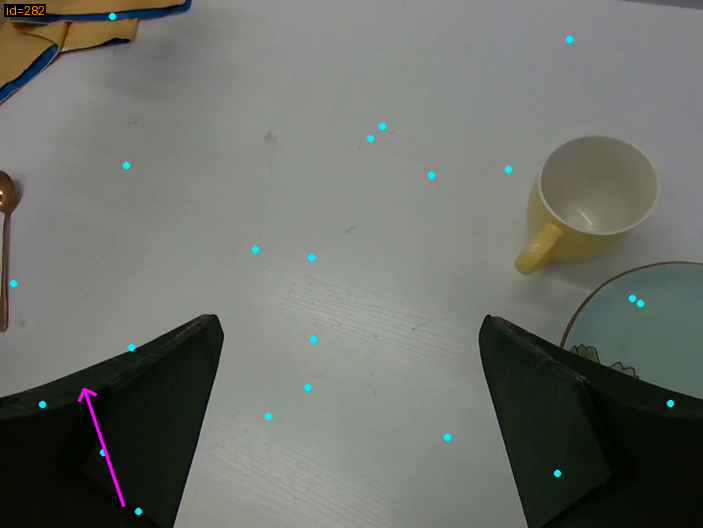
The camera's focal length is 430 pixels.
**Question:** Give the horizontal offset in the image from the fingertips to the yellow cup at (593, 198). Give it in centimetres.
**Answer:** Right by 19.7 centimetres.

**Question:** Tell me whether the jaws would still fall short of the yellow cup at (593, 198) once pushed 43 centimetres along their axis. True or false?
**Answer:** False.

